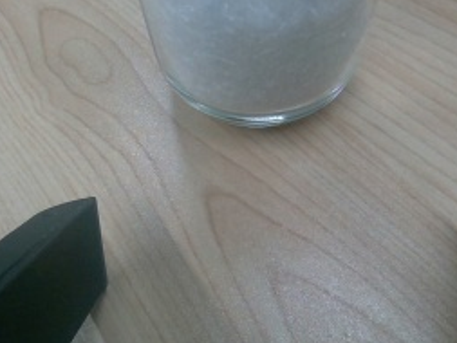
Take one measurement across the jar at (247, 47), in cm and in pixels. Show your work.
True span ≈ 4.5 cm
Opposite edges: (154, 47), (356, 47)
Apparent span = 356 - 154 = 202 px
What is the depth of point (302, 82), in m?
0.085
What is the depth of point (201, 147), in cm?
10.4
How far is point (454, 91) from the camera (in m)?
0.112
